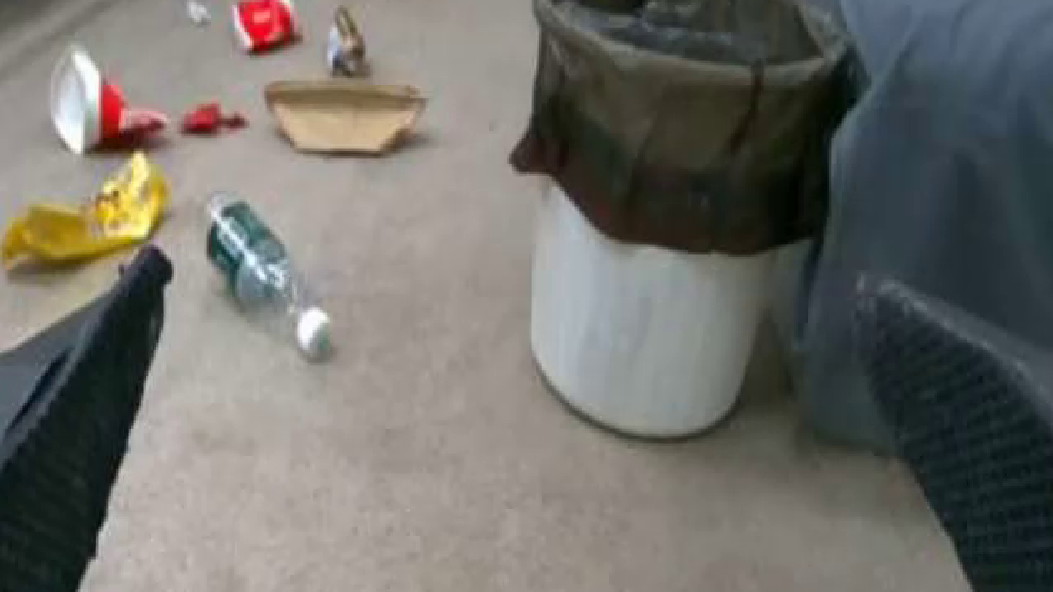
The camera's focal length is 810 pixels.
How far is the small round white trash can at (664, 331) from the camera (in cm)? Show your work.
Physical size ≈ 18.8 cm
Opposite edges: (532, 289), (748, 359)
Size in the image = √((748 - 532)² + (359 - 289)²) = 227 px
Distance from the camera = focal length × physical size / size in the image = 810 × 18.8 / 227 = 67.1 cm
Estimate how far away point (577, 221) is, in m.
0.645
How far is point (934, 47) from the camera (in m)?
0.552
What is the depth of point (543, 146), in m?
0.649
